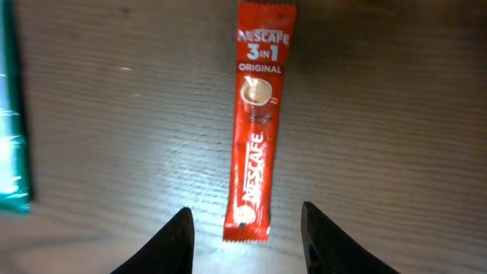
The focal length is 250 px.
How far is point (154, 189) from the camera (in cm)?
17.9
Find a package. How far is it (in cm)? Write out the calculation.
Pixel: (14, 180)
Endpoints: (14, 33), (14, 211)
Size in the image = 211 − 33 = 178 px
Physical size ≈ 12.5 cm
Distance from the camera = focal length × physical size ÷ size in the image = 250 × 12.5 ÷ 178 = 17.6 cm
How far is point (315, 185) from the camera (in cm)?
17.1
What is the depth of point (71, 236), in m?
0.193
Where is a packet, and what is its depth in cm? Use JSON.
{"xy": [266, 18], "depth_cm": 14.3}
